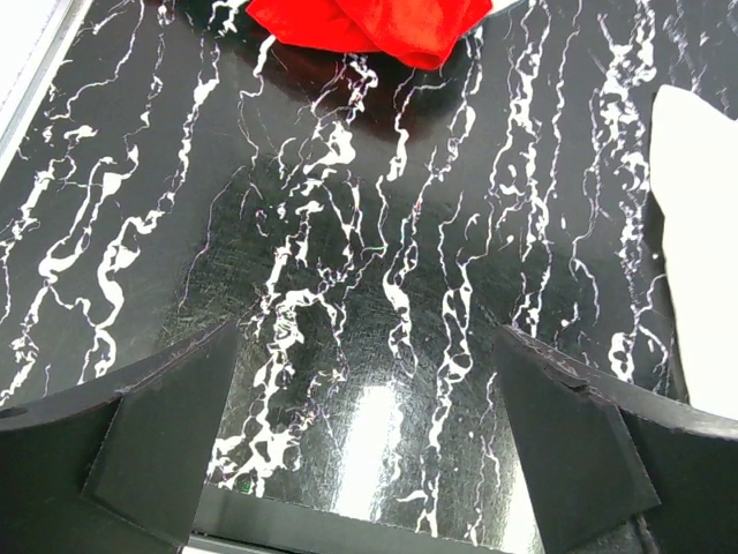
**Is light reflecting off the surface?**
Yes, there are bright reflections on it.

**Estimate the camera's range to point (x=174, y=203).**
The camera is 14.1 inches from point (x=174, y=203).

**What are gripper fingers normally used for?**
Grasping and holding objects.

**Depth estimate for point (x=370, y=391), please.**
Somewhere near 14.1 inches.

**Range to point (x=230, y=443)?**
The camera is 13.1 inches from point (x=230, y=443).

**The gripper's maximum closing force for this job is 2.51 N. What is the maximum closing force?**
The maximum closing force is 2.51 N.

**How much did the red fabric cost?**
Can't tell from the photo.

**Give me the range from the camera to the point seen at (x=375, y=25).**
Maybe 13.6 inches.

